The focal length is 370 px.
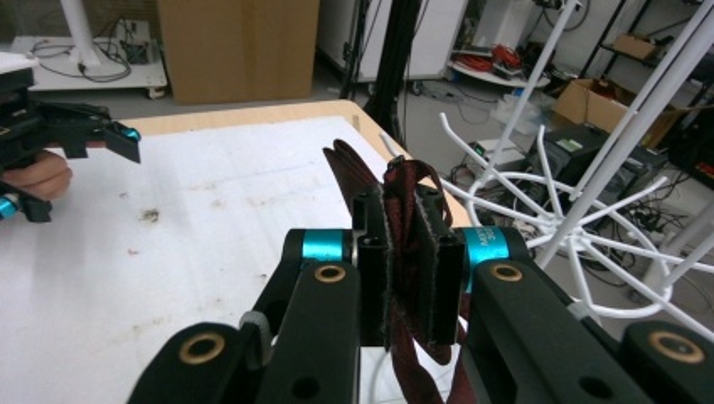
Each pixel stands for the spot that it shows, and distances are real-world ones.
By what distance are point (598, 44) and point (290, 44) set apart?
7.654 ft

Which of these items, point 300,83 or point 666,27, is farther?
point 666,27

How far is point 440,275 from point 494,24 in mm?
3402

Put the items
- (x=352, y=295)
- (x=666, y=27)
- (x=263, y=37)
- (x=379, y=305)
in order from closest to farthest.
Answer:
(x=352, y=295) → (x=379, y=305) → (x=263, y=37) → (x=666, y=27)

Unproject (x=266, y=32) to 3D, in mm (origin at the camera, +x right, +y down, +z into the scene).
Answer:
(-456, -854, 1847)

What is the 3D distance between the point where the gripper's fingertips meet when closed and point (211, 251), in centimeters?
33.1

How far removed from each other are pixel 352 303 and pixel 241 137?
21.98 inches

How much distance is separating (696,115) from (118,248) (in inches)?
119.88

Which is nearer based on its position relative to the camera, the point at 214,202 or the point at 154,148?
the point at 214,202

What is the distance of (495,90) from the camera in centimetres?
298.5

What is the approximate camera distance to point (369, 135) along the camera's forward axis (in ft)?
2.179

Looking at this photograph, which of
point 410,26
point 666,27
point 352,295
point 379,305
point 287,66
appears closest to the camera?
point 352,295

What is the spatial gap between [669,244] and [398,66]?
132.5cm

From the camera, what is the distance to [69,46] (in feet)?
6.763

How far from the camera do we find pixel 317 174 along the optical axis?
535mm

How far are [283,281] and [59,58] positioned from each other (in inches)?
100.06

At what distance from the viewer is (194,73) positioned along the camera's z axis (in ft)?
5.996

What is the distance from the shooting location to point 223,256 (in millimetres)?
392

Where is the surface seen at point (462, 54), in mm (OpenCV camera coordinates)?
(846, -1180, 2934)

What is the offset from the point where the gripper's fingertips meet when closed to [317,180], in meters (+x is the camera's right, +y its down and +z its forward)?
(-0.065, -0.035, 0.408)

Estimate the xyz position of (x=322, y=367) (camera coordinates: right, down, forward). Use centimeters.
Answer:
(-0.5, 2.3, 4.9)

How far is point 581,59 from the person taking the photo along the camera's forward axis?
3.006 metres

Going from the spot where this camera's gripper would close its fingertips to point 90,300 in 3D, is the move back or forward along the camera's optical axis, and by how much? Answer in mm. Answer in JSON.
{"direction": "forward", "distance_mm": 217}

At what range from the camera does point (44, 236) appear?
375 millimetres

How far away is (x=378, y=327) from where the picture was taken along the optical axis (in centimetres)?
8.7

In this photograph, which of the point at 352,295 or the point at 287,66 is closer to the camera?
the point at 352,295

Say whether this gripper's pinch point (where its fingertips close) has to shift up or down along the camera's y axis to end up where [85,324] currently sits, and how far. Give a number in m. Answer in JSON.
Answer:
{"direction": "down", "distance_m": 0.099}
